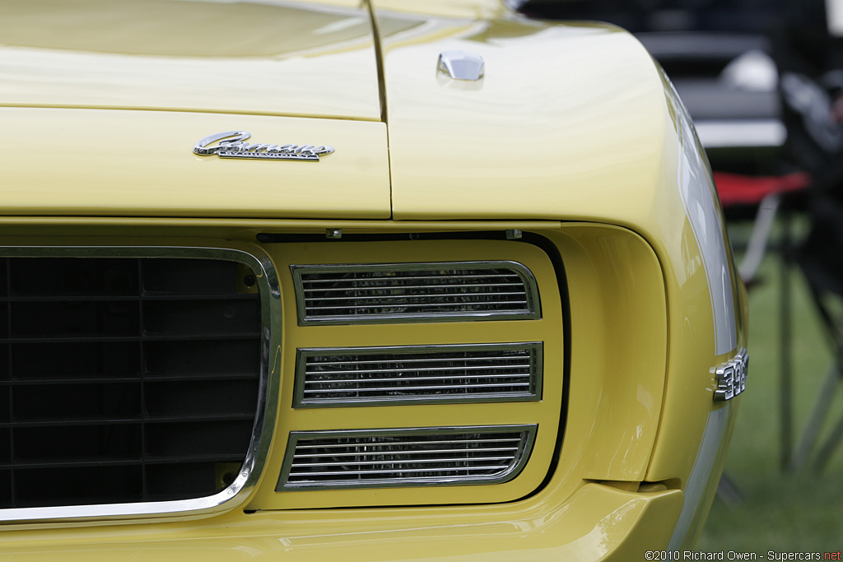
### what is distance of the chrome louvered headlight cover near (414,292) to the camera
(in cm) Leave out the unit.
103.1

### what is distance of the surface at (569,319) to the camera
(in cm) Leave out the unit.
104.3

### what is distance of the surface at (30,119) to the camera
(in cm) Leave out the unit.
95.3

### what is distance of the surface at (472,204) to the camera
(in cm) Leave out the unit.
96.4

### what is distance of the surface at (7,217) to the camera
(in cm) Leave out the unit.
92.4

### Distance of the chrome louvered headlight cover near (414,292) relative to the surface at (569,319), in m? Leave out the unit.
0.139

